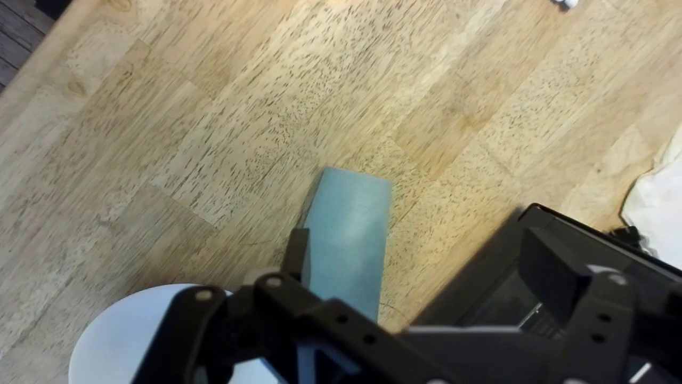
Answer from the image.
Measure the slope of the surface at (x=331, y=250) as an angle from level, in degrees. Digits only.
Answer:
41
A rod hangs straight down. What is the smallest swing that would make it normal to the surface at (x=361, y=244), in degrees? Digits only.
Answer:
20
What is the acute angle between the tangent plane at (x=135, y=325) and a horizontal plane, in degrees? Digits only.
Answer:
17
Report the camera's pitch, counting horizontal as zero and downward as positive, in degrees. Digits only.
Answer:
69
